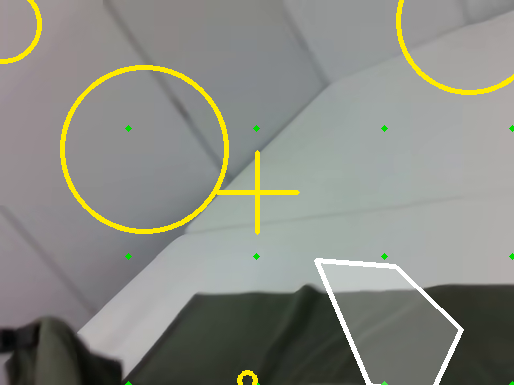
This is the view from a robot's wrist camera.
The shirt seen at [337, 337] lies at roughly 424 millimetres from the camera.
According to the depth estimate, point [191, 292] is 721 millimetres from the camera.
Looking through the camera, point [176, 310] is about 697 millimetres away.
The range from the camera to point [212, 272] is 740 millimetres.
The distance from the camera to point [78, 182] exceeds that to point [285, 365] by 588 millimetres.
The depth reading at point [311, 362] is 418 millimetres.
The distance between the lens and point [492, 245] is 418 millimetres.
